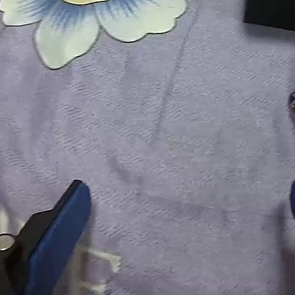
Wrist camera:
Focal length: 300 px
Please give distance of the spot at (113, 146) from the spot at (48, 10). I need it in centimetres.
The estimated distance from the spot at (48, 10) to the spot at (113, 146) is 10.8 centimetres.

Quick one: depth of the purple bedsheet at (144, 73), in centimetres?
From the viewpoint of this photo, the purple bedsheet at (144, 73) is 16.1 centimetres away.

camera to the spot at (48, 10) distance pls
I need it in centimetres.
The camera sees the spot at (48, 10) at a depth of 17.9 centimetres.

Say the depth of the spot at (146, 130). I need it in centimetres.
The range from the camera to the spot at (146, 130) is 15.0 centimetres.

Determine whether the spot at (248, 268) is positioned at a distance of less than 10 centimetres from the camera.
no

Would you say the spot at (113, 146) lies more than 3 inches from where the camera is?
yes

